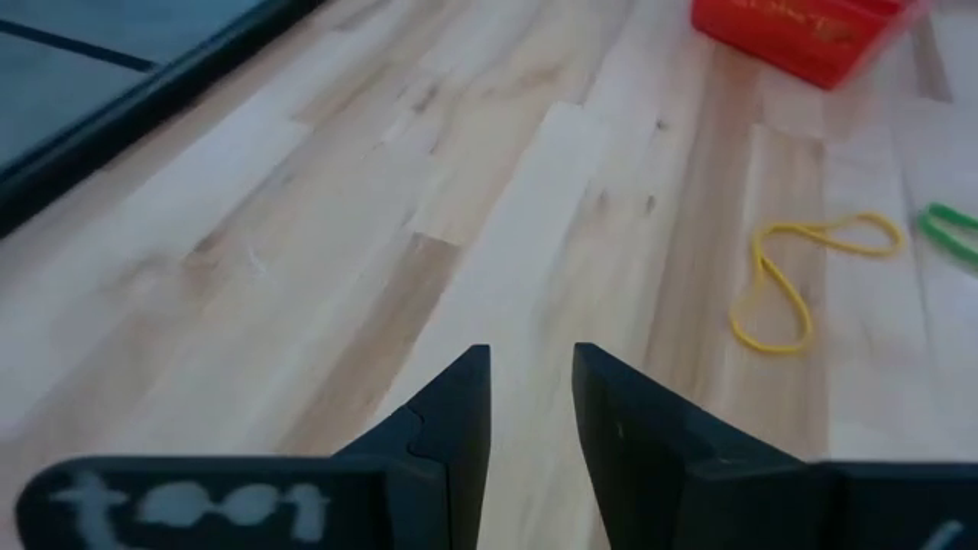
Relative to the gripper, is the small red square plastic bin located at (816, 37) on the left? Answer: No.
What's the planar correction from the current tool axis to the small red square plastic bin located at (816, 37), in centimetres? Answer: 21.3 right, 9.8 up
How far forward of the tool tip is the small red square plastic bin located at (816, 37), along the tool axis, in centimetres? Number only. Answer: 27.9
